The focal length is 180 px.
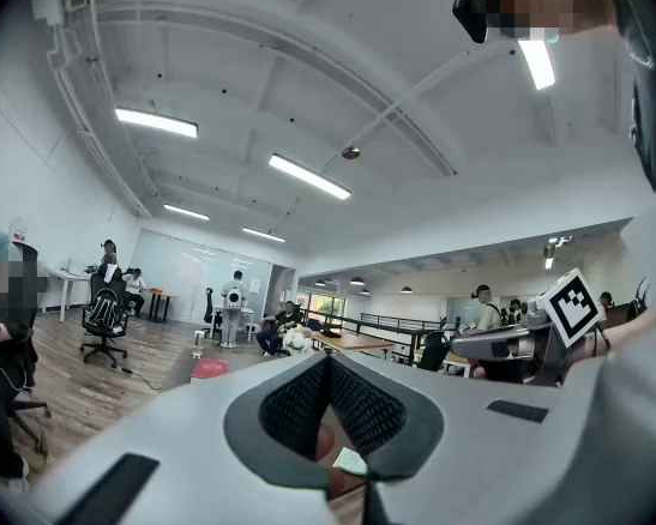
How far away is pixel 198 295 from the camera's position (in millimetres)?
4364

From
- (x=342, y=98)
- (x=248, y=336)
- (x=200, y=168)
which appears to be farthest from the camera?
(x=248, y=336)

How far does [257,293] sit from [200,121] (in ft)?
14.845

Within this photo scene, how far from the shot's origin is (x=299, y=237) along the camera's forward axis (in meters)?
6.405

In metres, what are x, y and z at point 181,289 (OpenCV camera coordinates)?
(-3.971, 0.716, 4.136)

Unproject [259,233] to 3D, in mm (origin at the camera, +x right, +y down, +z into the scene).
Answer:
(-1814, -783, 4627)

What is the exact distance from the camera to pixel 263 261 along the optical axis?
5.632m

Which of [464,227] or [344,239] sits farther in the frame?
[344,239]

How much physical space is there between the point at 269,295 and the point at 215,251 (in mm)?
2156

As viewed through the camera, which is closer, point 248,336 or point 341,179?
point 341,179

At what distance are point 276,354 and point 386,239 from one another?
3078 mm

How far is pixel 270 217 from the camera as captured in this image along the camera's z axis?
526.7 cm

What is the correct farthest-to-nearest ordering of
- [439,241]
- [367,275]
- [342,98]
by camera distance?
1. [367,275]
2. [439,241]
3. [342,98]

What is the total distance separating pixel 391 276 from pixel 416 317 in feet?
4.614

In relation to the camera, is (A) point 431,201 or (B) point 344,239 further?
(B) point 344,239

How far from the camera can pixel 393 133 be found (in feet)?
7.125

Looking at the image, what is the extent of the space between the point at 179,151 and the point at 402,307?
6730 millimetres

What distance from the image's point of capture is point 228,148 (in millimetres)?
2788

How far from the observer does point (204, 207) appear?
15.299 feet

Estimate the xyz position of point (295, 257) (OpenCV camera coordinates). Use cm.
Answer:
(-113.2, -18.9, 626.8)

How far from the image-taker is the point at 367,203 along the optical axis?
401.8 centimetres

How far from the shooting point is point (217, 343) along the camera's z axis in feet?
10.884

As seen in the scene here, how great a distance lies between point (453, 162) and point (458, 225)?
3.286 feet
